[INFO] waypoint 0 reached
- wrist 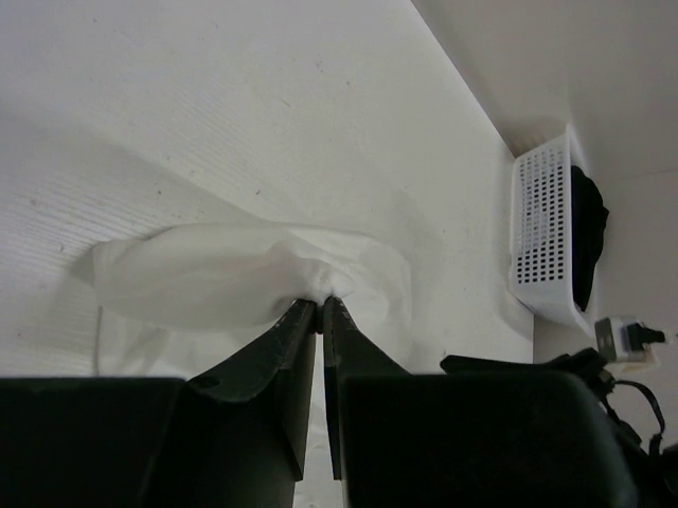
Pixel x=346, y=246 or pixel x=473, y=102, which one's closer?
Pixel x=346, y=246.
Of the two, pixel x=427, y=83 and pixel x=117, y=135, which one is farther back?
Pixel x=427, y=83.
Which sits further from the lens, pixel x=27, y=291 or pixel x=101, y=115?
Pixel x=101, y=115.
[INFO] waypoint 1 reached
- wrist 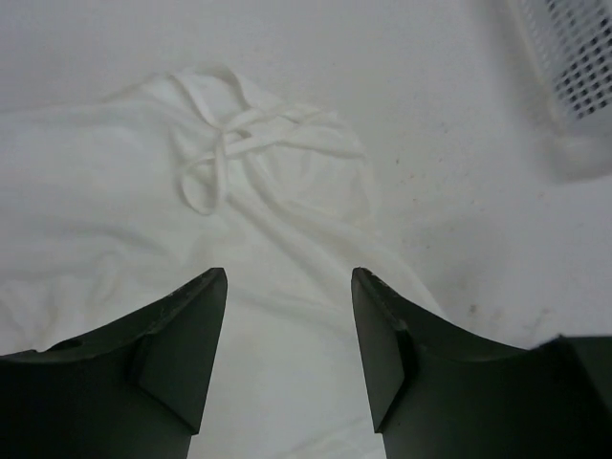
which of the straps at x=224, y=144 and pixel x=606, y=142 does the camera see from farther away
Pixel x=606, y=142.
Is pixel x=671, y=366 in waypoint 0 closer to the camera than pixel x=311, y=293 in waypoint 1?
No.
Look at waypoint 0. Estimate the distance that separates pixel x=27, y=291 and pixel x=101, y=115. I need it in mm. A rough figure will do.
105 mm.
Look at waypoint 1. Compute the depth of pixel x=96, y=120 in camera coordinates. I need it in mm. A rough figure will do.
277 mm.
